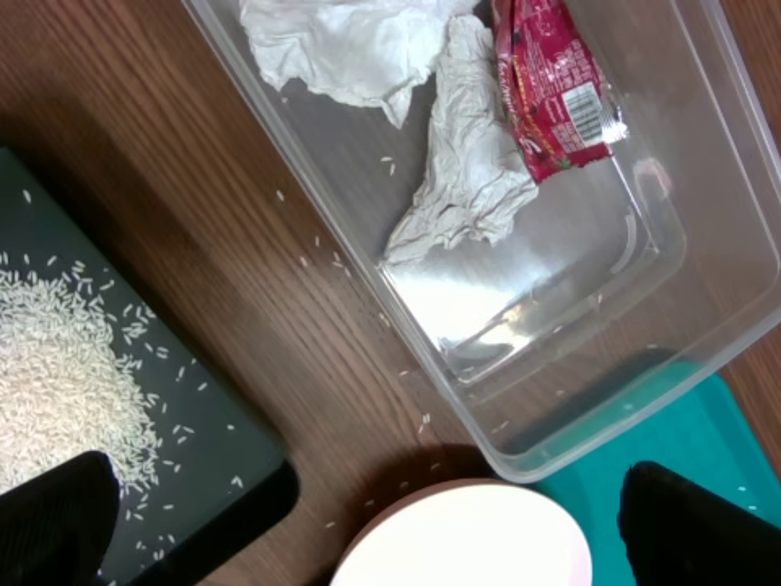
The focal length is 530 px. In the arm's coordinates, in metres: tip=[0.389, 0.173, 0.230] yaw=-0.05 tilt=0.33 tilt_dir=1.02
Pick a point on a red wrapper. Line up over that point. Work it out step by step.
Red wrapper: pixel (552, 82)
Going straight down, the gripper lands at: (308, 284)
Offset right in the image ≈ 0.129 m
Offset up in the image ≈ 0.115 m
Image right, in the arm's axes = (cos(yaw), sin(yaw)) = (cos(-0.05), sin(-0.05)) = (0.999, -0.050)
Image up, in the arm's axes = (-sin(yaw), cos(yaw)) = (0.050, 0.999)
Move = offset right · image right + offset up · image up = 0.129 · (0.999, -0.050) + 0.115 · (0.050, 0.999) = (0.135, 0.108) m
New position = tip + move = (0.389, 0.173) + (0.135, 0.108) = (0.524, 0.281) m
Distance to move = √(0.135² + 0.108²) = 0.173 m
Lined up before moving (within 0.02 m)? 0.173 ≥ 0.02, so no
